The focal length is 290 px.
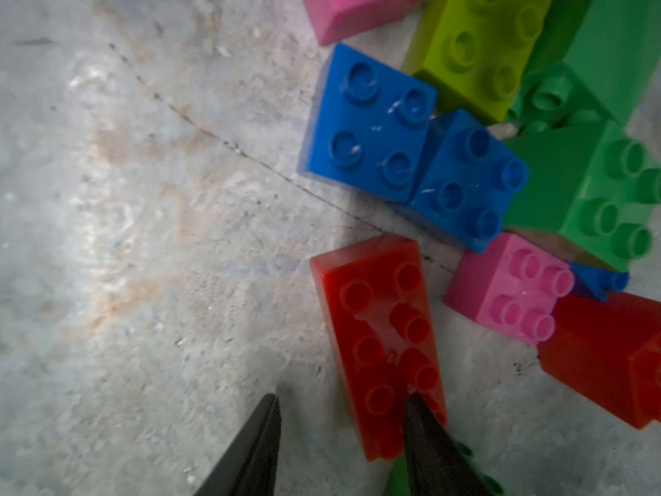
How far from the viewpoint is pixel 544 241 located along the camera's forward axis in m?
0.092

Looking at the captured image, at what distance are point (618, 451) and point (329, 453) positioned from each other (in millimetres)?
180

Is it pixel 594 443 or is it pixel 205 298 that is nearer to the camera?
pixel 205 298

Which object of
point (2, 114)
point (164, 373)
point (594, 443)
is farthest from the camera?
point (594, 443)

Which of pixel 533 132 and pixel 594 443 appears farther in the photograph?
pixel 594 443

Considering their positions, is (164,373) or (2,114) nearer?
(2,114)

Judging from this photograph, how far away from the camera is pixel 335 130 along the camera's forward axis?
0.237ft

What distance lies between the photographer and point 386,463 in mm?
123

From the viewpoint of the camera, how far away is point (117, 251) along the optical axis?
0.083 meters

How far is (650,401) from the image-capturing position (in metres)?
0.100

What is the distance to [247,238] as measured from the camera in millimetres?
92

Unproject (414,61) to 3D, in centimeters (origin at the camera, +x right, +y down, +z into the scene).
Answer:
(2.5, -5.2, 8.6)

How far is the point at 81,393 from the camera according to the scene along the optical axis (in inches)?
3.51

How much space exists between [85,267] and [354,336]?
0.078 meters

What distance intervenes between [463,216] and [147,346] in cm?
10.5

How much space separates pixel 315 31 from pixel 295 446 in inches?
5.21

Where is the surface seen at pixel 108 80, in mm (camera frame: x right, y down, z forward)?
(-57, -40, 75)

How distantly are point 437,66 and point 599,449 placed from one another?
213mm

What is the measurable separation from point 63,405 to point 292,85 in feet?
0.366

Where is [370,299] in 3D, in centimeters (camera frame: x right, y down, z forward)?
(1.2, 1.4, 8.4)

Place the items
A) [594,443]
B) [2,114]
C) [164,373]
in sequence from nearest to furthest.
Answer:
[2,114]
[164,373]
[594,443]

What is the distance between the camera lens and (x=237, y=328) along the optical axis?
0.097 meters

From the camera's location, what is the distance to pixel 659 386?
3.90 inches
